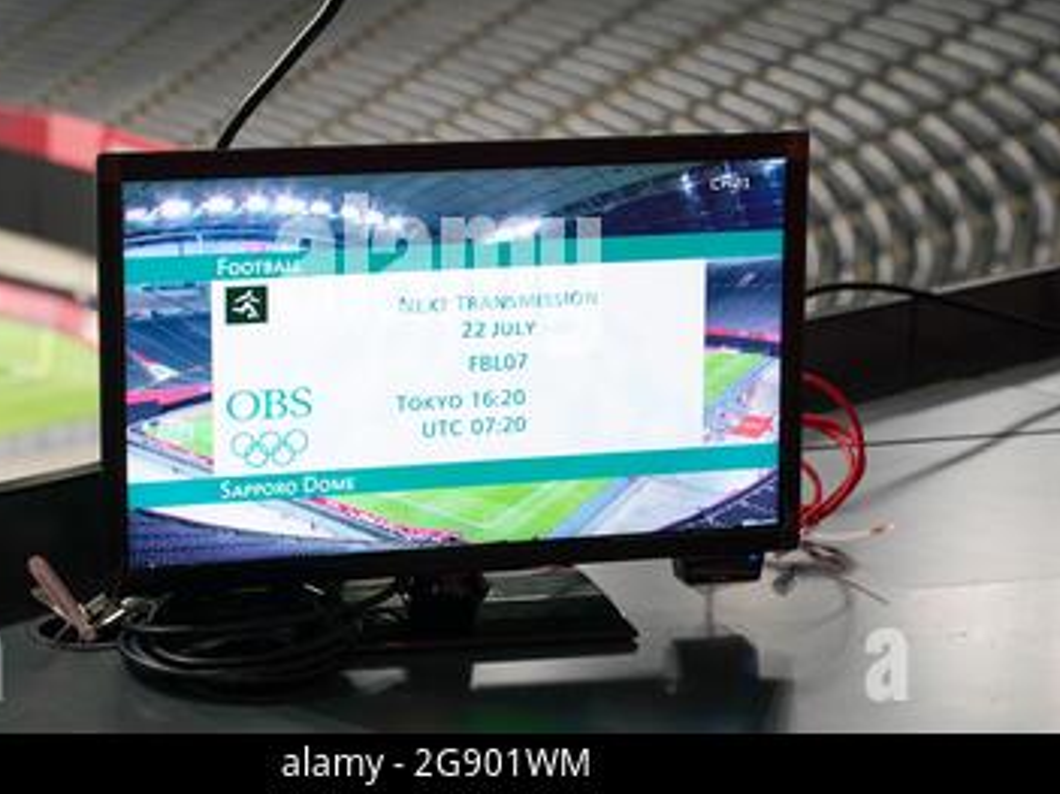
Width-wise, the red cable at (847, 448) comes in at six centimetres.
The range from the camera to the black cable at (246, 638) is two hundred thirty-eight centimetres.
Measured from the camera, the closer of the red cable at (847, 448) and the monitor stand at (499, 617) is the monitor stand.
